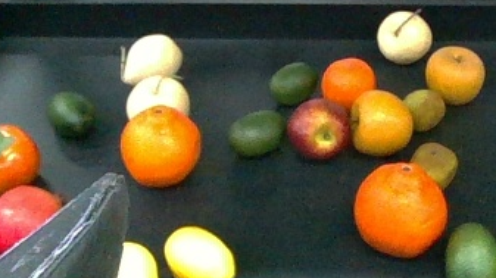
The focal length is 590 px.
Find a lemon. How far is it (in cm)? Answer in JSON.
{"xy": [200, 261], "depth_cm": 57.1}
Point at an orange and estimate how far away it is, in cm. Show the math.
Location: (399, 206)
Edge pixels: (366, 177), (432, 243)
Span in pixels = sqrt((432 - 366)**2 + (243 - 177)**2) = 93 px
Real span ~ 9.4 cm
Distance from the camera = focal length * real span / span in pixels = 590 * 9.4 / 93 = 59.6 cm
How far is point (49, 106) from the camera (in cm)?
79.7
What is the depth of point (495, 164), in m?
0.753
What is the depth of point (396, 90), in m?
0.906
